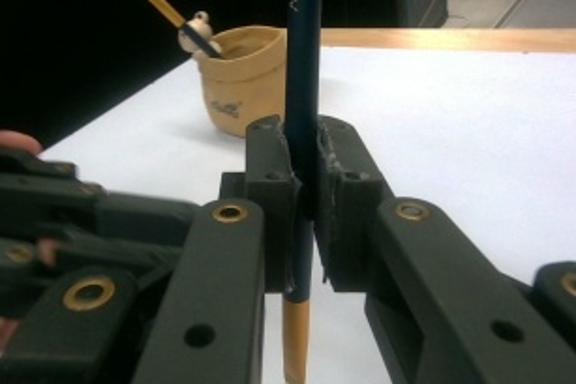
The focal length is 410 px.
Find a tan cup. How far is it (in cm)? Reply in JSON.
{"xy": [242, 75], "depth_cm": 31.5}
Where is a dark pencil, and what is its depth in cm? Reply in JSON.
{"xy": [299, 148], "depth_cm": 9.9}
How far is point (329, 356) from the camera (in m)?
0.186
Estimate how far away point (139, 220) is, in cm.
13.5
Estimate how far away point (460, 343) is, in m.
0.048
